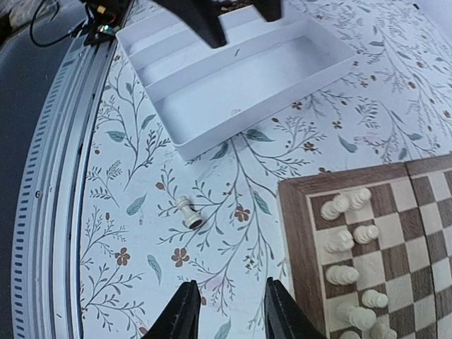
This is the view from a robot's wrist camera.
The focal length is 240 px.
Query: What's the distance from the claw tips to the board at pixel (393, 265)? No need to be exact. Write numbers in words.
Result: One hundred seventy-four millimetres
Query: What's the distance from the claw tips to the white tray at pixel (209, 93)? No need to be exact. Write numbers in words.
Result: Two hundred forty-seven millimetres
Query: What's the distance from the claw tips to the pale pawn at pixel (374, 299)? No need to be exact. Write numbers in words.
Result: One hundred forty-five millimetres
